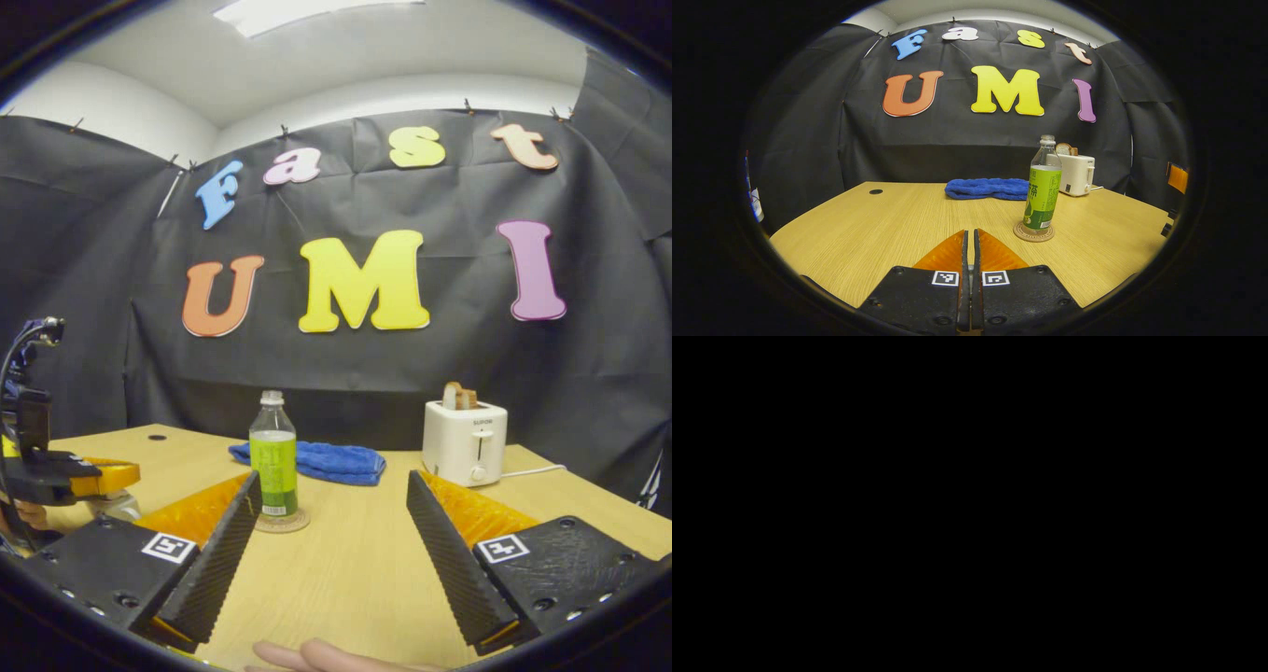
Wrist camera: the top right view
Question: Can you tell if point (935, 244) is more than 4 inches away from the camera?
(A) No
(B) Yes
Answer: B

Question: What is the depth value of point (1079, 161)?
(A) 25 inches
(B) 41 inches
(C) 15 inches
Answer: C

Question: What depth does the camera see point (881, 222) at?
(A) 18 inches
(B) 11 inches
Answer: B

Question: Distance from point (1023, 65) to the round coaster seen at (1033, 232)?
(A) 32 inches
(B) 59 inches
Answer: A

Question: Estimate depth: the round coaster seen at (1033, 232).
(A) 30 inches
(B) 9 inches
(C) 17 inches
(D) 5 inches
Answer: B

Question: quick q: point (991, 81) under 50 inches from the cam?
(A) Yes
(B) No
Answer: A

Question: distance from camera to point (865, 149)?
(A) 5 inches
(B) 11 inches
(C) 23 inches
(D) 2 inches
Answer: C

